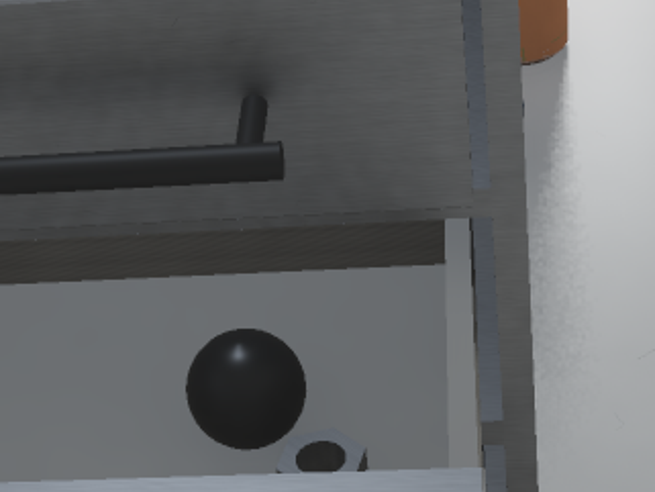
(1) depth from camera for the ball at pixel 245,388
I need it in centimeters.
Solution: The estimated depth of the ball at pixel 245,388 from the camera is 59.3 centimetres.
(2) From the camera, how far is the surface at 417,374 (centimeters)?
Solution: From the viewpoint of this photo, the surface at 417,374 is 64.2 centimetres away.
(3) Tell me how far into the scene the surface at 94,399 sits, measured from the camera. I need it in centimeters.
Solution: The z-distance from the camera to the surface at 94,399 is 64.6 centimetres.
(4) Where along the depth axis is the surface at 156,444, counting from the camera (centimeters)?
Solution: The surface at 156,444 lies at roughly 62.5 centimetres from the camera.
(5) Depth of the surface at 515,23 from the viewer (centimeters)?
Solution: The surface at 515,23 lies at roughly 53.3 centimetres from the camera.
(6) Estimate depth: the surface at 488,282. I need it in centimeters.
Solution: The surface at 488,282 lies at roughly 68.5 centimetres from the camera.
